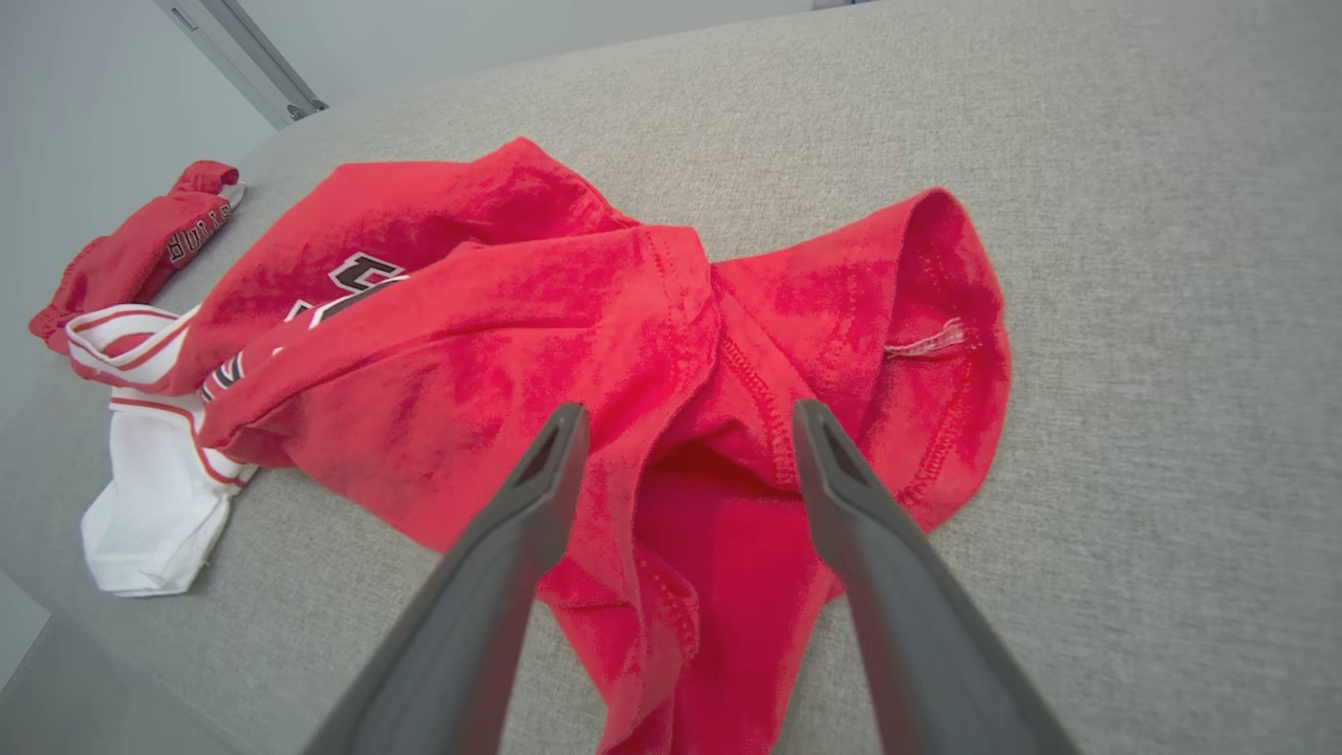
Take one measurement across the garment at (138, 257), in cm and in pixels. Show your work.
Physical size ≈ 5.5 cm
Opposite edges: (117, 229), (160, 286)
Size in the image = √((160 - 117)² + (286 - 229)²) = 71 px
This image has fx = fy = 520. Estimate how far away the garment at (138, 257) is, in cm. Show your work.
Distance = focal length × physical size / size in the image = 520 × 5.5 / 71 = 40.3 cm
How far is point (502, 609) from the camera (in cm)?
6.8
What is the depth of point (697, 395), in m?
0.15
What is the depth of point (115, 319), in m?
0.26
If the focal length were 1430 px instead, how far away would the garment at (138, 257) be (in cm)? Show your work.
Distance = focal length × physical size / size in the image = 1430 × 5.5 / 71 = 110.8 cm
